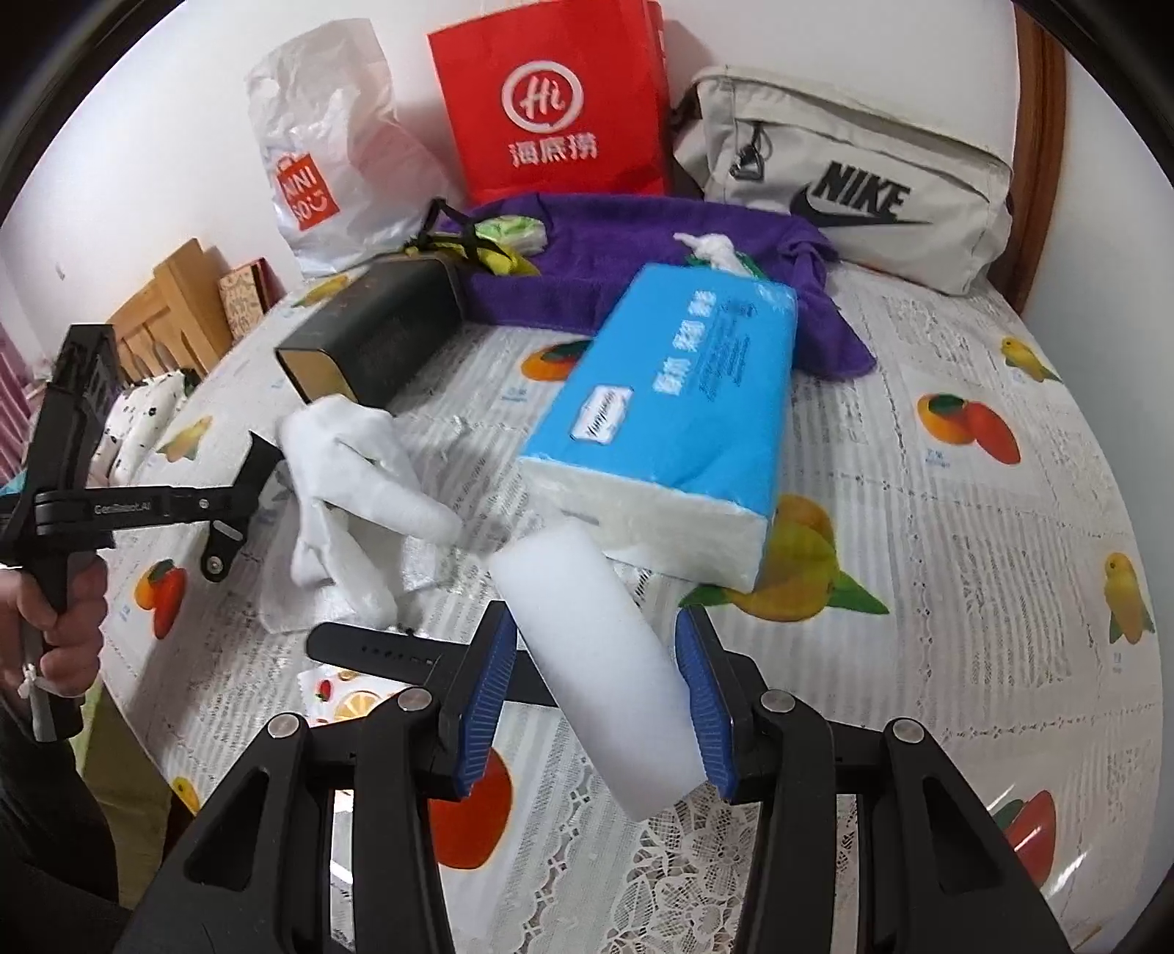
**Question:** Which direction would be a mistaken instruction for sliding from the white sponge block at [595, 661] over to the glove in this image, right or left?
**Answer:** right

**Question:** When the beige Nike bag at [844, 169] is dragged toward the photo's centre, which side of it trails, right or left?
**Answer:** right

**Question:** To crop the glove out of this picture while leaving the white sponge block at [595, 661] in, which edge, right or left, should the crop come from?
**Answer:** left

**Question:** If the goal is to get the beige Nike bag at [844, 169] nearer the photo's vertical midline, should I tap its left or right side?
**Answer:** right

